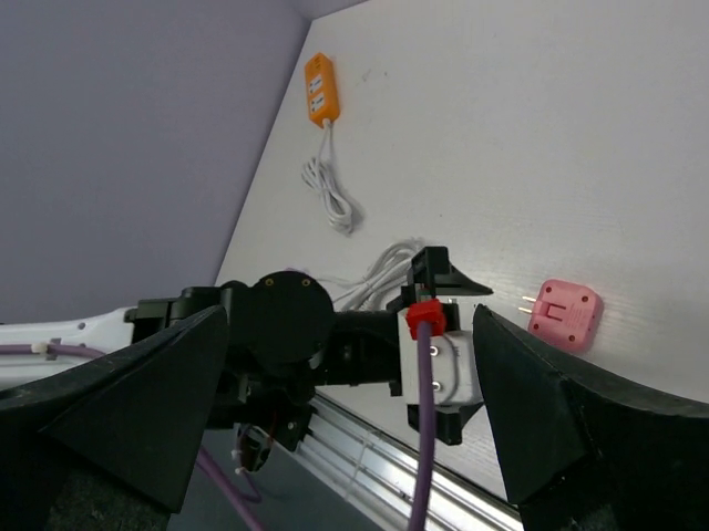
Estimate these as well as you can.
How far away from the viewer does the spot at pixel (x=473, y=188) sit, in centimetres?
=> Maybe 55.2 cm.
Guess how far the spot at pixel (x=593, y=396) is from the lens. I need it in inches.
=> 2.9 in, roughly.
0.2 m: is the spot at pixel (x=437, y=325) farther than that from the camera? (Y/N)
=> Y
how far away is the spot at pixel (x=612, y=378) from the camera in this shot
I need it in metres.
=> It's 0.085 m away.
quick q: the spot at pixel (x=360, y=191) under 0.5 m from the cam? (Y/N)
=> N
